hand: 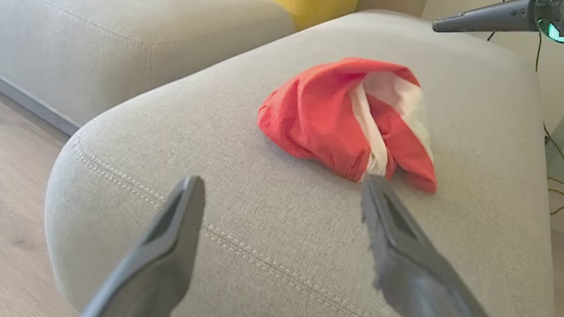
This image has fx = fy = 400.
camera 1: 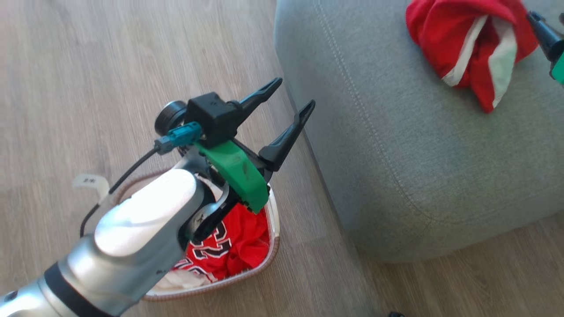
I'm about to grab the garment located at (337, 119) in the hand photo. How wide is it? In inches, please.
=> I'd estimate 4.6 inches.
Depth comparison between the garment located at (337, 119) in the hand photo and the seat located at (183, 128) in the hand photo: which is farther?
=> That would be the seat.
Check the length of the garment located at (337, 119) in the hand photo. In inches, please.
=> Around 6.5 inches long.
